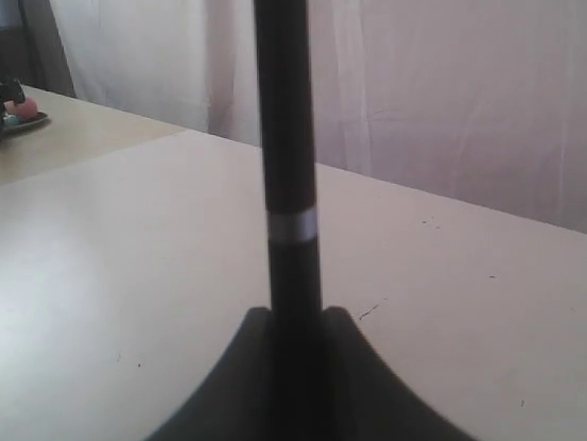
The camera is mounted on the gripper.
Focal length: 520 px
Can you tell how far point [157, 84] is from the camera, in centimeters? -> The camera is 144.3 cm from point [157, 84].
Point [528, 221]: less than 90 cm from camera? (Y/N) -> Y.
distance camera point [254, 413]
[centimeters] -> It's 8.1 cm away.
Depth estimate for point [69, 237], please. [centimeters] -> 70.0 cm, roughly.
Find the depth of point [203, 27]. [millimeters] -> I'd say 1180 mm.
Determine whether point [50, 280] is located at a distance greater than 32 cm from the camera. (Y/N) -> Y.
